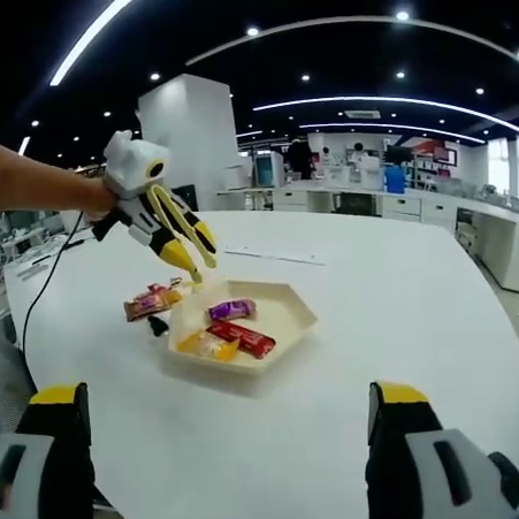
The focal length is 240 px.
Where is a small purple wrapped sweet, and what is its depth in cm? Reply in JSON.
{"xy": [228, 308], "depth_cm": 37.2}
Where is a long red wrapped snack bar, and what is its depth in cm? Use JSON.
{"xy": [241, 337], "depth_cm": 31.3}
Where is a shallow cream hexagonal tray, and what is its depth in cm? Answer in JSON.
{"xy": [288, 326], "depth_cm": 34.4}
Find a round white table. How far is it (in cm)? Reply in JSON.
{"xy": [372, 333], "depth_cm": 30.0}
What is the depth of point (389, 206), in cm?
181.6
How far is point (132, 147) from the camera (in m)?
0.24
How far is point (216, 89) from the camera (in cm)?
286.2
